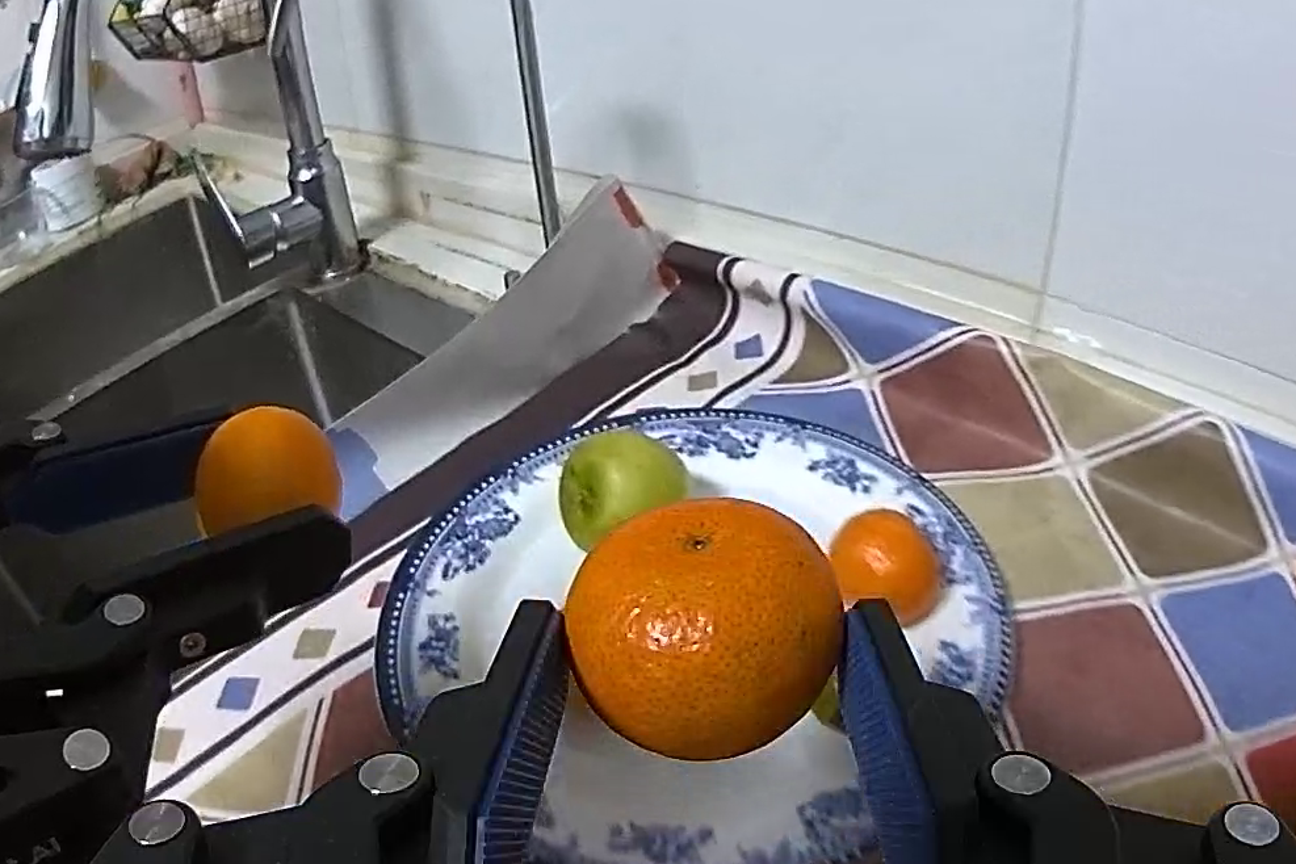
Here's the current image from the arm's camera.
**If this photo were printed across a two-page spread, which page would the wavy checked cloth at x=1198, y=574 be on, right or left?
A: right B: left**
A

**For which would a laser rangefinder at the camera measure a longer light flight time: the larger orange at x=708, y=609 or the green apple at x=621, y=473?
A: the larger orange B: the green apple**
B

